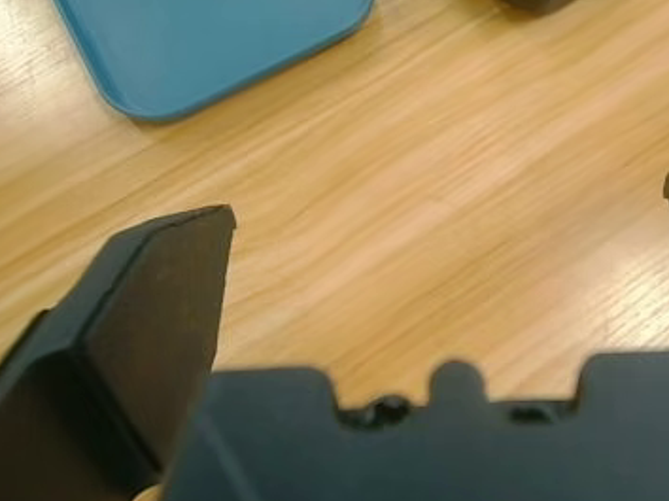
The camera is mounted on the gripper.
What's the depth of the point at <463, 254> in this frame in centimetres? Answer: 29.8
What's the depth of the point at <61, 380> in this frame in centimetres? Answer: 8.1
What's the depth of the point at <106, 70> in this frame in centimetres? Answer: 35.7
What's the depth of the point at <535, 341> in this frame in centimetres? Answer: 28.0
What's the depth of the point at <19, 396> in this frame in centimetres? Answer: 7.5
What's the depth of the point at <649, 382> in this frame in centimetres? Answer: 5.0
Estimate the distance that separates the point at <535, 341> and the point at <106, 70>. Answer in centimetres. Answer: 29.0
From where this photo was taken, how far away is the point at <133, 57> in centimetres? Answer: 35.7
